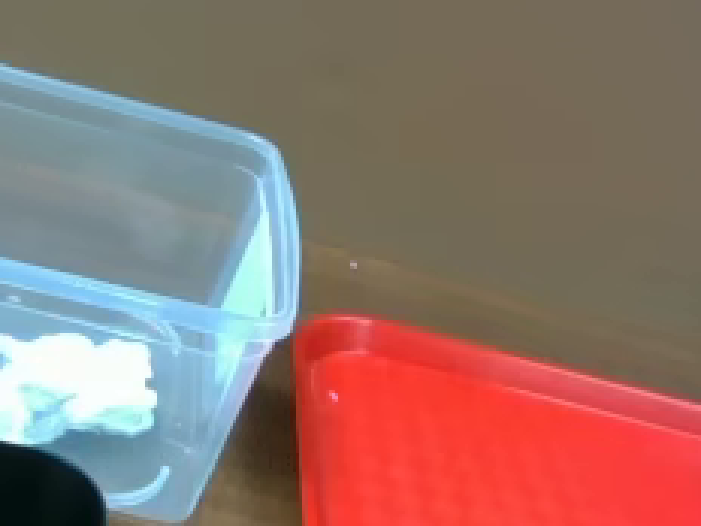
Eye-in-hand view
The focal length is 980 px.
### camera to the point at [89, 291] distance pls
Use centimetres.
~29.4 cm.

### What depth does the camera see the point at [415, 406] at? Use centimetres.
~49.1 cm.

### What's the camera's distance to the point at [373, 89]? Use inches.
~23.5 in.

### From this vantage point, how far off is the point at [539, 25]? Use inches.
~23.1 in.

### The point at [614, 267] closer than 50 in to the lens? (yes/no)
Yes.

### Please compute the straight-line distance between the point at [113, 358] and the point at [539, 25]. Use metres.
~0.371 m.

